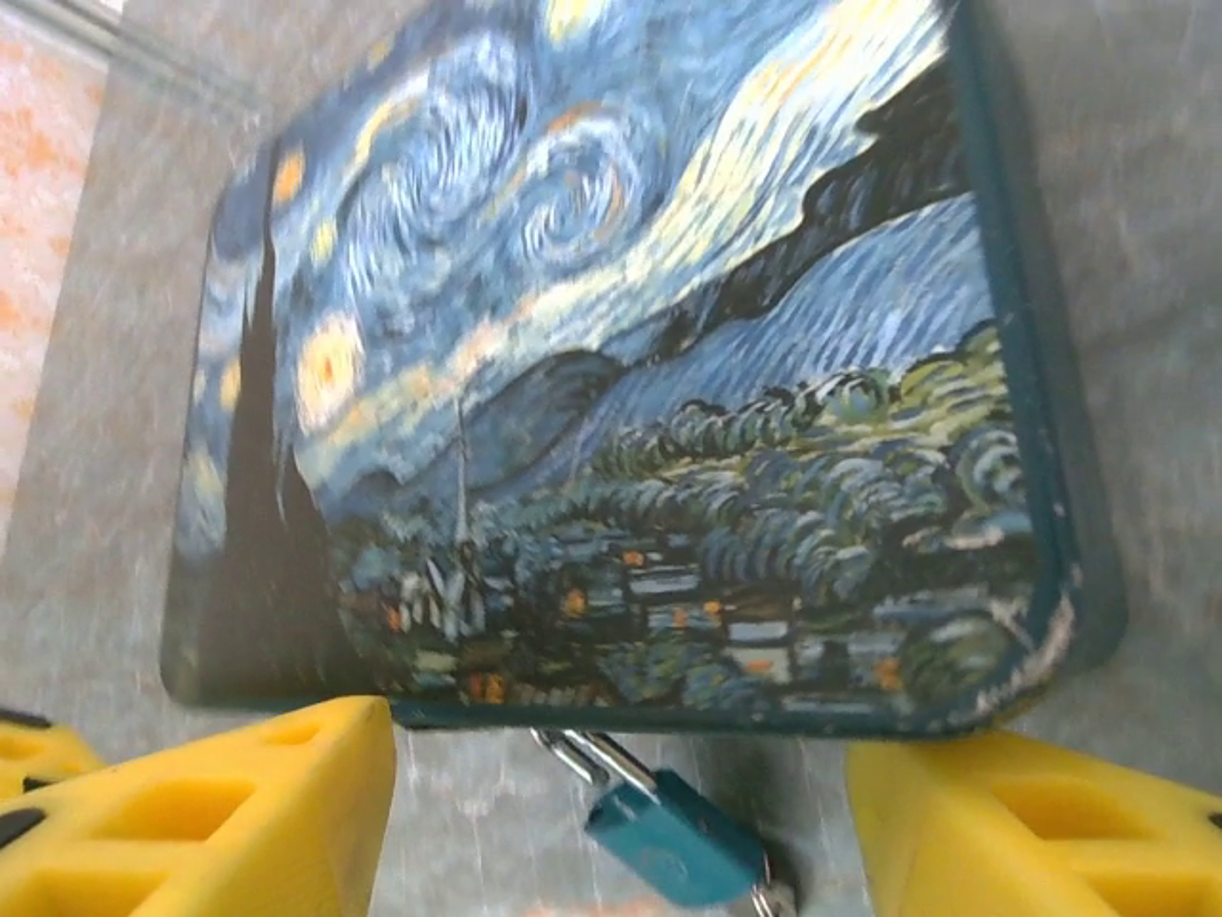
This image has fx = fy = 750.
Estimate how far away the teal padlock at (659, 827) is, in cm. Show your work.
Physical size ≈ 1.9 cm
Endpoints: (631, 868), (690, 786)
Apparent size = sqrt((690 - 631)^2 + (868 - 786)^2) = 101 px
Depth = focal length * physical size / apparent size = 750 * 1.9 / 101 = 14.1 cm
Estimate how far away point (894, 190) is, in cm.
7.6
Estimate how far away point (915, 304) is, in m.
0.072
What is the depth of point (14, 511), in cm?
52.4
